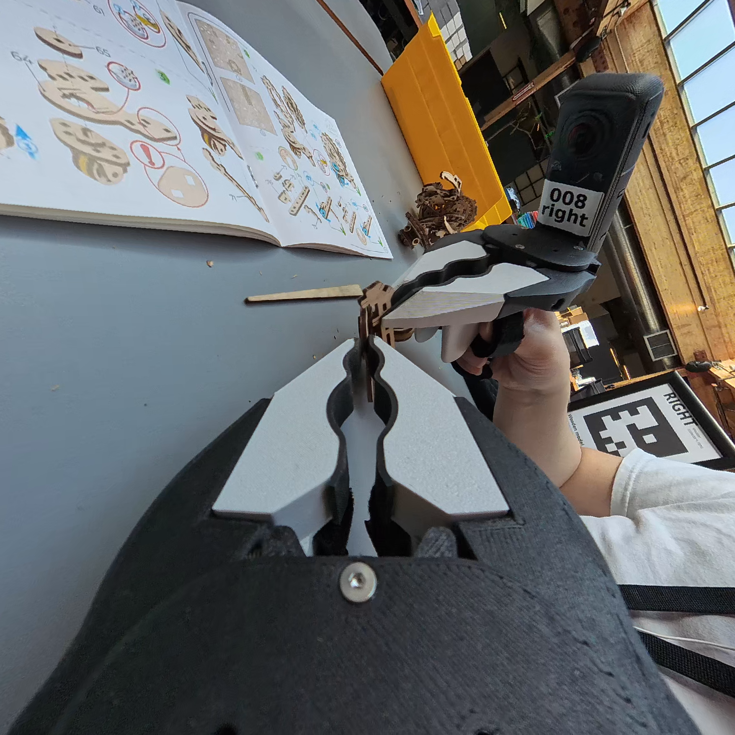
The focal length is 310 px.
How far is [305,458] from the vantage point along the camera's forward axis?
0.076 m

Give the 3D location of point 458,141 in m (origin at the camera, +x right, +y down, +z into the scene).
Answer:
(0.141, -0.351, 0.479)

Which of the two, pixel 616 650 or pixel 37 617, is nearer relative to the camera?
pixel 616 650

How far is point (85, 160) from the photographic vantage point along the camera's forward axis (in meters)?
0.098

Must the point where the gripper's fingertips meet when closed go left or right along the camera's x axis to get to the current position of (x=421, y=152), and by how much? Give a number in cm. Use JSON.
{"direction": "right", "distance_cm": 9.0}

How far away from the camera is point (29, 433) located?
76 mm

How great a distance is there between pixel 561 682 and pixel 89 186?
16.0 cm

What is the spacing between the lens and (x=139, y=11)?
5.15 inches

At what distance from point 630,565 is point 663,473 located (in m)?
0.107

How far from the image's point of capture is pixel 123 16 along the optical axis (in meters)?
0.123

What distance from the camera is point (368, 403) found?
0.641ft

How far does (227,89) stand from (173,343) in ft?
0.533

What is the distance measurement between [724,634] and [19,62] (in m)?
0.429

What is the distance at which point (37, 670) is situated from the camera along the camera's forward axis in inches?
2.59

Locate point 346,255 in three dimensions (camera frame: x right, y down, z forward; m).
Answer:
(-0.016, -0.084, 0.232)

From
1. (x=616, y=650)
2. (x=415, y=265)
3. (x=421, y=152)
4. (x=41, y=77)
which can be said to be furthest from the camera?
(x=421, y=152)

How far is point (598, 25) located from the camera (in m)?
4.712

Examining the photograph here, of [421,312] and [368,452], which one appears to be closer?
[421,312]

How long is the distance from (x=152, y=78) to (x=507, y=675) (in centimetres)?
20.8

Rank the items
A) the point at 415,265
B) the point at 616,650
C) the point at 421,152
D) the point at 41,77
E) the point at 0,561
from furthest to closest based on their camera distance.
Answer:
the point at 421,152, the point at 415,265, the point at 41,77, the point at 0,561, the point at 616,650

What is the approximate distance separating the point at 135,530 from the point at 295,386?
5.3cm

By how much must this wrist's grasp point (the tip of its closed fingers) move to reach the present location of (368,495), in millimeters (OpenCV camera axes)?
(1, 84, 15)

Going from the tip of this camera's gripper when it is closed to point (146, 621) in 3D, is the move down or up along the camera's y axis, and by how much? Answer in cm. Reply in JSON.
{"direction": "down", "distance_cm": 5.2}

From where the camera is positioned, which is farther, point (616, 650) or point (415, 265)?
point (415, 265)

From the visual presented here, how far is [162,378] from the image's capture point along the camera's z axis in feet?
0.341

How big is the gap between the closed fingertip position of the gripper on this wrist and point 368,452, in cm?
6.9

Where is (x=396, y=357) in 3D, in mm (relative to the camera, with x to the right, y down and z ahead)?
(11, -4, 115)
